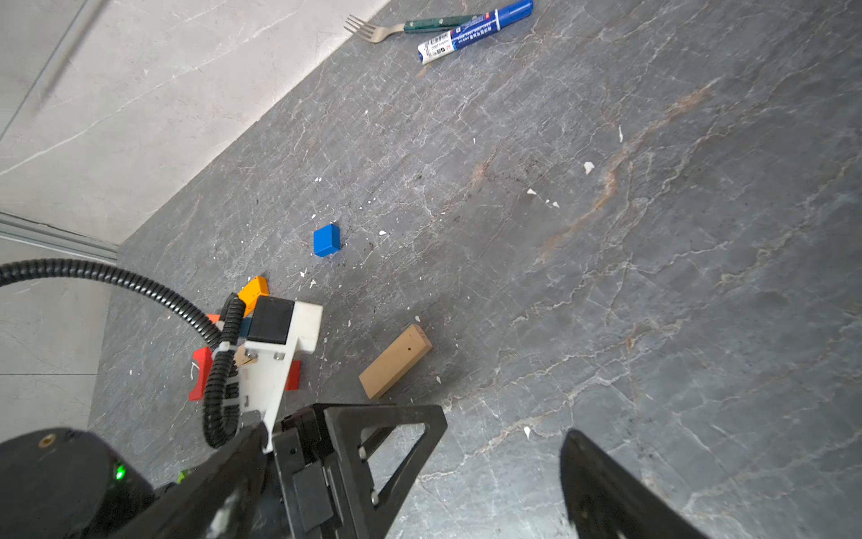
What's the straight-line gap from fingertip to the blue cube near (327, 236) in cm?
Distance is 30.4 cm.
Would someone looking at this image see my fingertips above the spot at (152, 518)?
Yes.
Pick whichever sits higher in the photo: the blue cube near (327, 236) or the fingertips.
The blue cube near (327, 236) is higher in the photo.
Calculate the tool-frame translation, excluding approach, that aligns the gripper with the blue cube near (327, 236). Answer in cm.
It's 9.9 cm left and 4.3 cm down in the gripper's frame.
